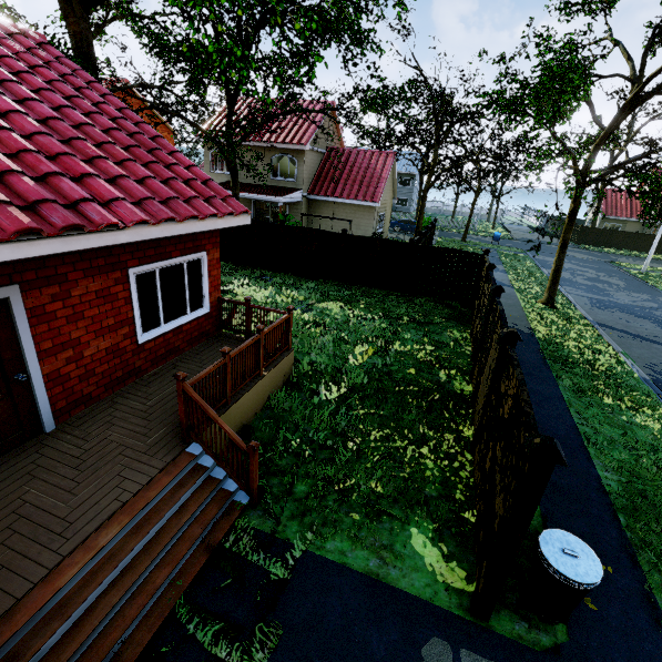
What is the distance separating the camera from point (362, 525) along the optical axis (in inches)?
206

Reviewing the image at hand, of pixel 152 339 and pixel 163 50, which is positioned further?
pixel 163 50

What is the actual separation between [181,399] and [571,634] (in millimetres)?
5689

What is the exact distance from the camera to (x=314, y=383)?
863 centimetres

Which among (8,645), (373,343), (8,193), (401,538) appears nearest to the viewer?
(8,645)

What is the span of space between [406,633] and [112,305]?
243 inches

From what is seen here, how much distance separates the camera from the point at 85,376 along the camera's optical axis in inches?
227

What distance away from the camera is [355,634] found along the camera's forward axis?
398 centimetres

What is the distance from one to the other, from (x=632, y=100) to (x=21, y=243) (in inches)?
728

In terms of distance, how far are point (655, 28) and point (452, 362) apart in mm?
14620

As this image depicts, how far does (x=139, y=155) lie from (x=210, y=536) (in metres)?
6.58

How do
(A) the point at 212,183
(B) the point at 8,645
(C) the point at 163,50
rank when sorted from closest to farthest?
(B) the point at 8,645 < (A) the point at 212,183 < (C) the point at 163,50

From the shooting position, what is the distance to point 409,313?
1350 centimetres

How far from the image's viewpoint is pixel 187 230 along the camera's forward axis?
6271 mm

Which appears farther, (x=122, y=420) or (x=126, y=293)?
(x=126, y=293)

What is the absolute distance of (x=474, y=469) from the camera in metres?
6.36

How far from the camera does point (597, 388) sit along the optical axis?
987 centimetres

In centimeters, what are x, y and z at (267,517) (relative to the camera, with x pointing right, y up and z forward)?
(-90, -266, 514)

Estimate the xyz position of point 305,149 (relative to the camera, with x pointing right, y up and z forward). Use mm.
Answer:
(-1626, 11794, 22817)

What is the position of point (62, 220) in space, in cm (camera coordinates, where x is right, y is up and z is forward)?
(-323, 134, 432)

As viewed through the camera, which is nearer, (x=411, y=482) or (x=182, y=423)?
(x=182, y=423)

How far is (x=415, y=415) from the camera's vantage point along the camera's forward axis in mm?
7750

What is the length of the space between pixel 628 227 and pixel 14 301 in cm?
6022
